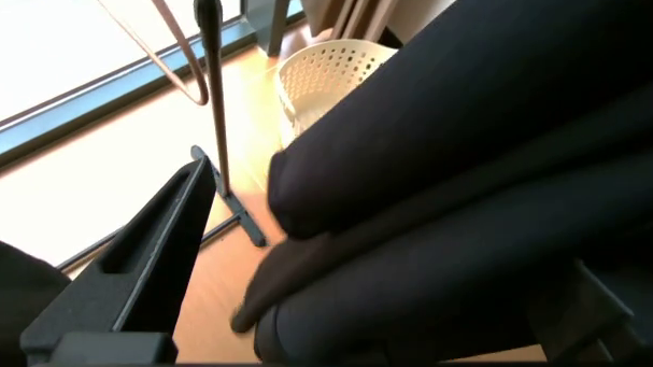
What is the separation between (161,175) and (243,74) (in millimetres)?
490

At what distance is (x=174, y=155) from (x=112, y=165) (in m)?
0.187

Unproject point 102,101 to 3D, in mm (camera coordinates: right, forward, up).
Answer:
(-725, 1105, 265)

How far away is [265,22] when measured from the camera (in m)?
1.243

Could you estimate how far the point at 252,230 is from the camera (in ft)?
3.590

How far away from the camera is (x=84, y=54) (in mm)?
1063

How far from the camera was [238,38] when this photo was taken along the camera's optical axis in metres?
1.304

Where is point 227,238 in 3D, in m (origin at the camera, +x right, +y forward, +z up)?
(-0.311, 1.091, -0.172)

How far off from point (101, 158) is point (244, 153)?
444mm

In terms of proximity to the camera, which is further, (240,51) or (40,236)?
(240,51)

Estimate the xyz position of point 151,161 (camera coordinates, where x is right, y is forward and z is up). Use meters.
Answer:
(-0.564, 1.106, 0.070)

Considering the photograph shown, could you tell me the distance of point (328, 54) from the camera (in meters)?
1.119

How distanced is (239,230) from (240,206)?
7.9 cm

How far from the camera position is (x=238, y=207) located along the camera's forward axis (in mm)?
1103

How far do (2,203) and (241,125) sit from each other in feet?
2.391

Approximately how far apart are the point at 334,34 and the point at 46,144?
106.5cm

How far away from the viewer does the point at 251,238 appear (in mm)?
1093

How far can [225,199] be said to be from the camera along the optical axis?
3.633 feet

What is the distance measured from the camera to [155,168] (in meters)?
1.102
